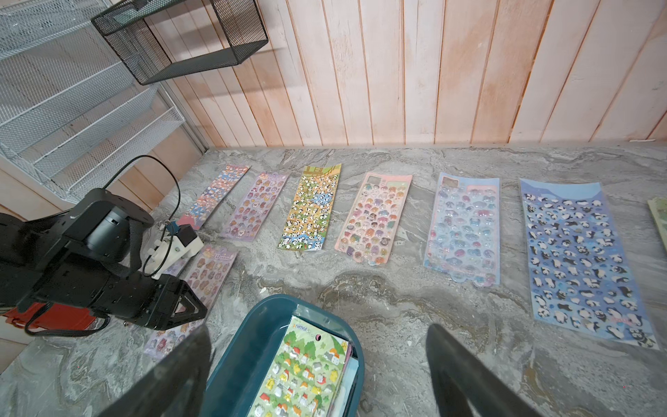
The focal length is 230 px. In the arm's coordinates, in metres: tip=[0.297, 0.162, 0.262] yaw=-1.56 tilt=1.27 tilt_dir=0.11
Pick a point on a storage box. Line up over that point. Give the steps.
Storage box: pixel (249, 336)
Going straight down, the gripper lands at: (386, 416)
Gap right in the image ~ -0.160 m
Gap up in the image ~ 0.074 m
Image right, in the arm's axes = (cos(yaw), sin(yaw)) = (cos(-1.56), sin(-1.56)) = (0.011, -1.000)
Image up, in the arm's axes = (-sin(yaw), cos(yaw)) = (1.000, 0.011)
Move = gap right * image right + gap up * image up = -0.160 * (0.011, -1.000) + 0.074 * (1.000, 0.011) = (0.072, 0.161) m
New position = tip + move = (0.297, 0.162) + (0.072, 0.161) = (0.369, 0.323) m
Distance to move = sqrt(0.072**2 + 0.161**2) = 0.176 m
Lined up already (within 0.02 m)? 0.176 >= 0.02, so no
